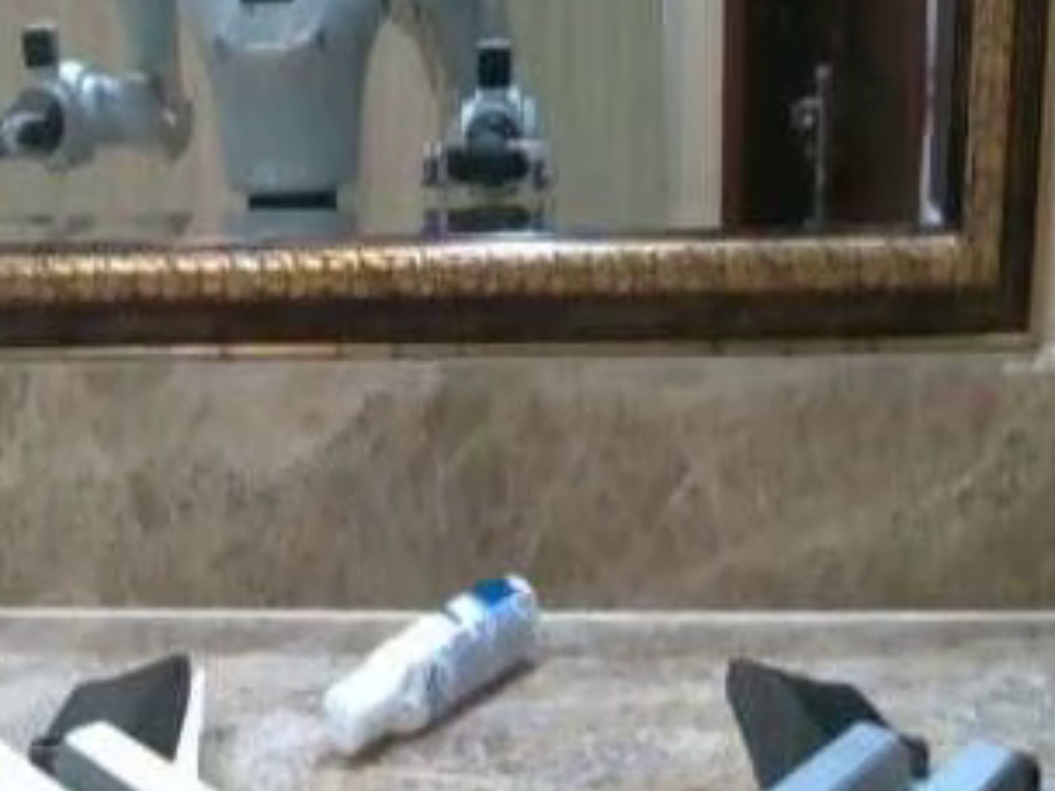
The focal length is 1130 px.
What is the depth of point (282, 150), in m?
1.458
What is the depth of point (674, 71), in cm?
206.0
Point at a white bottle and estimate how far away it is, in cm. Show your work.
Position in the image: (456, 650)
Endpoints: (331, 733), (535, 600)
Size in pixels = √((535 - 331)² + (733 - 600)²) = 244 px
True size ≈ 13.5 cm
Depth = focal length × true size / size in pixels = 1130 × 13.5 / 244 = 62.5 cm
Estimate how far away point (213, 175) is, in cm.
147.2
